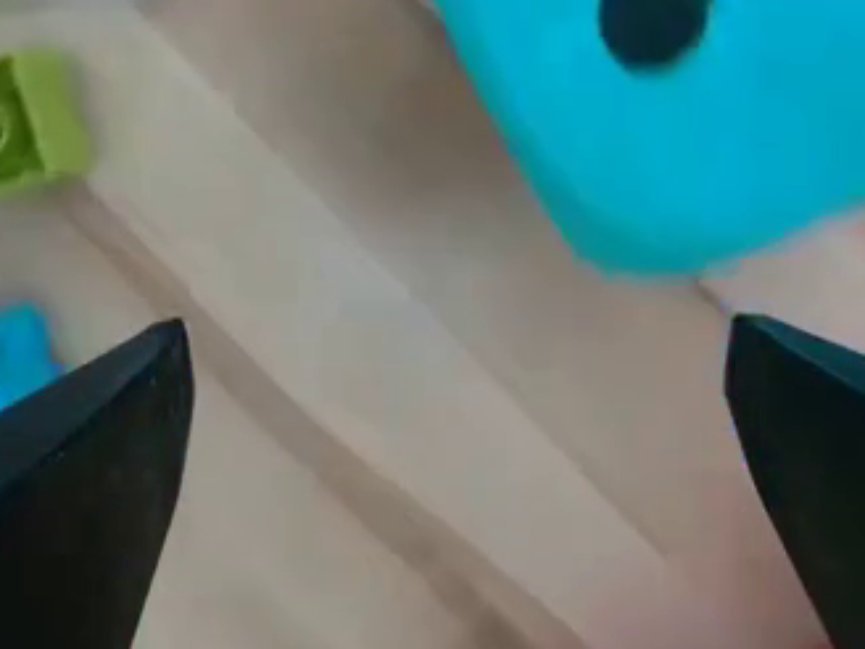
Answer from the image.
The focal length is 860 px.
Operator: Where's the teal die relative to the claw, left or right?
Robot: Right
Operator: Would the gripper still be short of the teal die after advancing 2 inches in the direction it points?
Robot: No
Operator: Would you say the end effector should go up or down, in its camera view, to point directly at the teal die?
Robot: Up
